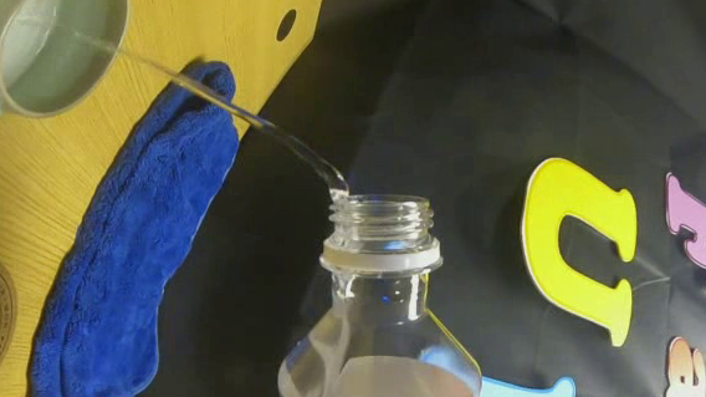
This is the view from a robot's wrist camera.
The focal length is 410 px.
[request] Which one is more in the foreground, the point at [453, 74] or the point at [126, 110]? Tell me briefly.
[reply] The point at [126, 110] is nearer the lens.
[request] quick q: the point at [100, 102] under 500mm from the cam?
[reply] yes
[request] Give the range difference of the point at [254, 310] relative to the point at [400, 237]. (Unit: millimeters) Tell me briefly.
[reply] The gap is 380mm.
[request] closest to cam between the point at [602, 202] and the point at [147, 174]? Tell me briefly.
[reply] The point at [147, 174] is closest.
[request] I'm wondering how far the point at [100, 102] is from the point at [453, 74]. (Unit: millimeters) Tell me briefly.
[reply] Just about 580mm.
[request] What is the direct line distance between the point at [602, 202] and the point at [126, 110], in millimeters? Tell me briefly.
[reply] 764mm
